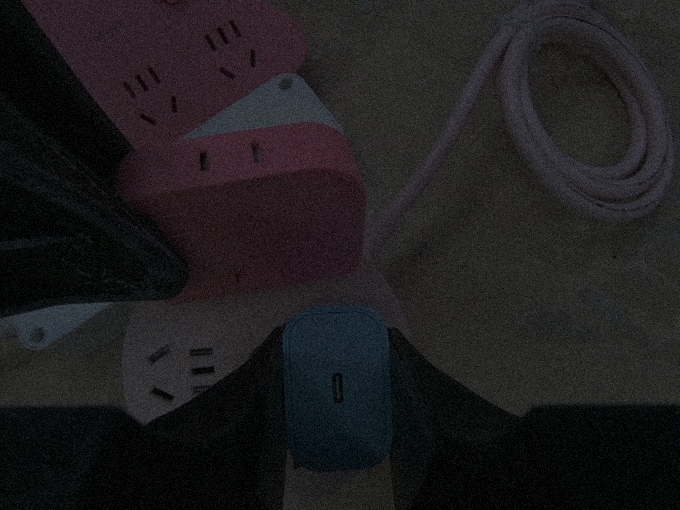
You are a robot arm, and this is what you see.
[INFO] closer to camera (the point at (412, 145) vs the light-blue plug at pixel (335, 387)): the light-blue plug at pixel (335, 387)
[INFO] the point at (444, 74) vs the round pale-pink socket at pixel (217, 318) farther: the point at (444, 74)
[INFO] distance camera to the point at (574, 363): 18.1 cm
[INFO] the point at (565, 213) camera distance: 20.0 cm
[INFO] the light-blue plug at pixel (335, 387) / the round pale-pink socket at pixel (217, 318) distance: 5.8 cm
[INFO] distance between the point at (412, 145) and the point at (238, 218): 12.8 cm
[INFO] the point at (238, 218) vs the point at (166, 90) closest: the point at (238, 218)
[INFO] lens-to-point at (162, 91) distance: 20.9 cm
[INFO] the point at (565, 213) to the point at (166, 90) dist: 18.6 cm
